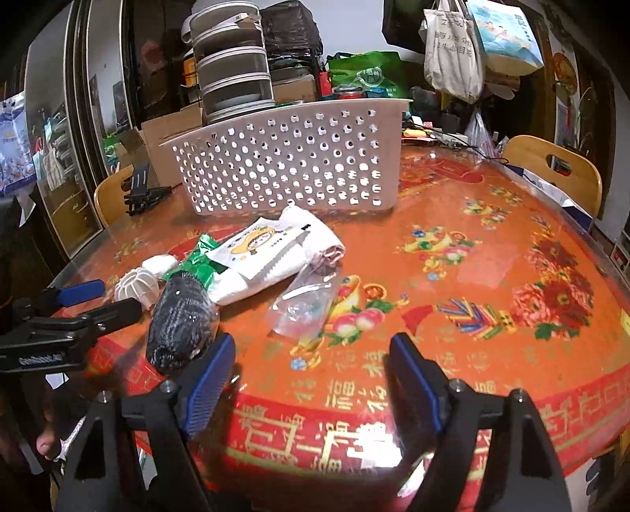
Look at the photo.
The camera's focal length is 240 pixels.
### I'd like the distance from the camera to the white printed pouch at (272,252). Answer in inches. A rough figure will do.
Approximately 6 in.

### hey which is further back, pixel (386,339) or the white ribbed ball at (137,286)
My answer is the white ribbed ball at (137,286).

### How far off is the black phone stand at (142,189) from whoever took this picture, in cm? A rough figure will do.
Close to 42 cm.

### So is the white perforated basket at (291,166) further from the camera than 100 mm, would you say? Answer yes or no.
Yes.

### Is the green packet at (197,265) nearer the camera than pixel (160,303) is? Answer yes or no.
No.

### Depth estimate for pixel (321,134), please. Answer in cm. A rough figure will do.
Maybe 20 cm.

